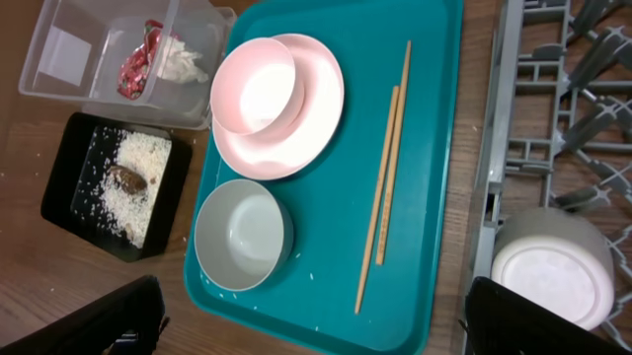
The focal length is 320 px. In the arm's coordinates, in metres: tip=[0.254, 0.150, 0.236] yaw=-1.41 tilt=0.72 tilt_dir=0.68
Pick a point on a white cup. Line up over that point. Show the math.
White cup: pixel (548, 268)
Going straight down, the gripper lands at: (413, 253)
Error right in the picture ≈ 0.088 m
Error up in the picture ≈ -0.002 m
Picture right, in the arm's axes = (cos(yaw), sin(yaw)) = (cos(-1.41), sin(-1.41)) = (0.160, -0.987)
Picture up, in the arm's axes = (-sin(yaw), cos(yaw)) = (0.987, 0.160)
Move = error right * picture right + error up * picture up = 0.088 * (0.160, -0.987) + (-0.002) * (0.987, 0.160) = (0.012, -0.087) m
Goal = tip + move = (0.254, 0.150) + (0.012, -0.087) = (0.266, 0.063) m
Distance to move = sqrt(0.012^2 + (-0.087)^2) = 0.088 m
Lined up before the move (within 0.02 m)? 0.088 >= 0.02, so no
